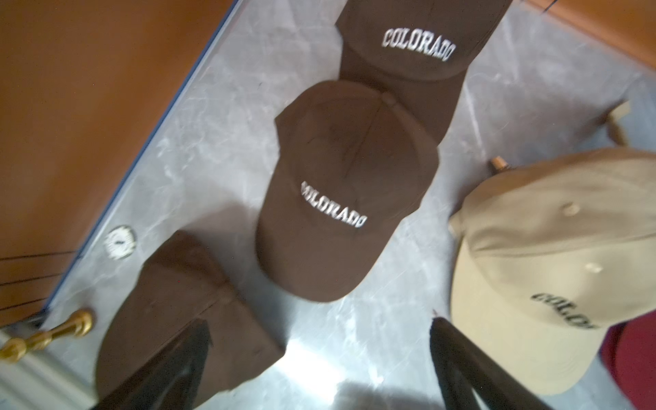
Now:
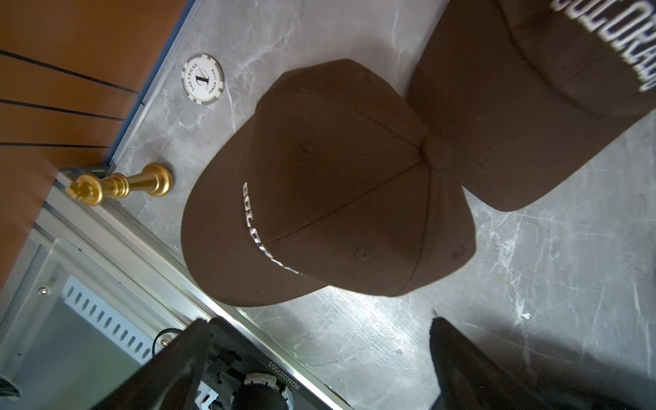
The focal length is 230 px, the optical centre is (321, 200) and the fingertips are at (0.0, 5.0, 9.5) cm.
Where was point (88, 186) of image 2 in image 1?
[12, 348]
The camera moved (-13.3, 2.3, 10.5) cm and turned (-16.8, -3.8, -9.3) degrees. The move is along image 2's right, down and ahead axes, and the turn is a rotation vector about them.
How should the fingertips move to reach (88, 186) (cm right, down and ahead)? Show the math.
Same point in image 1: (12, 348)
Lens distortion: small, but non-square pixels can throw off triangulation
Depth ~ 16.5 cm
Right of the camera = (x - centre x) * depth / focal length = (88 - 321) * 16.5 / 230 = -16.7 cm
Down from the camera = (y - centre y) * depth / focal length = (186 - 200) * 16.5 / 230 = -1.0 cm
From the fingertips = (right, down, depth) - fingertips = (-16.7, -1.0, 16.5) - (0.0, 5.0, 9.5) = (-16.7, -6.0, 7.0) cm
Between the fingers? no
